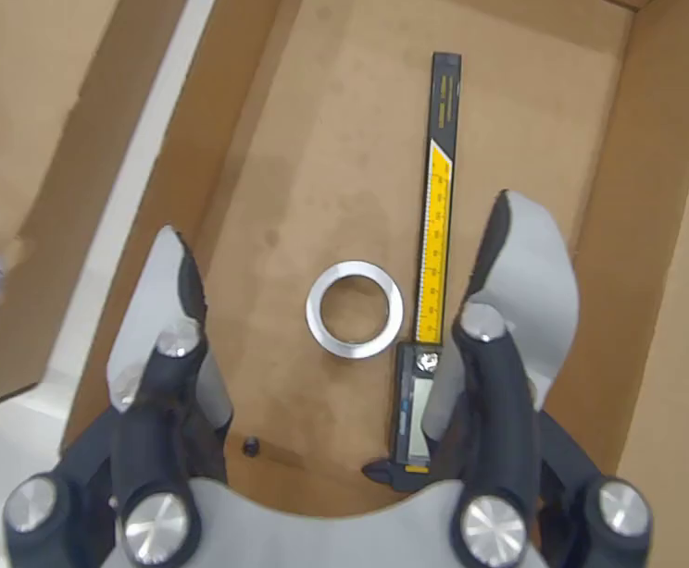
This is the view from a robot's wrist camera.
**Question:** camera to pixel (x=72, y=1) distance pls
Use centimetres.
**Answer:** 22.8 centimetres.

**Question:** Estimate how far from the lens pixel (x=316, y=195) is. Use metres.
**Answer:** 0.239 metres.

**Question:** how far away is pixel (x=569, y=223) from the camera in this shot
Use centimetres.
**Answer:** 24.6 centimetres.

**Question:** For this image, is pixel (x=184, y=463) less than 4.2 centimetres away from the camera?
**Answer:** Nope.

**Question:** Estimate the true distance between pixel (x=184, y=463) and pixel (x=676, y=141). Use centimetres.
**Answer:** 23.4 centimetres.

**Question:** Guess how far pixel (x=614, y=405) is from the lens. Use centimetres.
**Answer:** 19.3 centimetres.

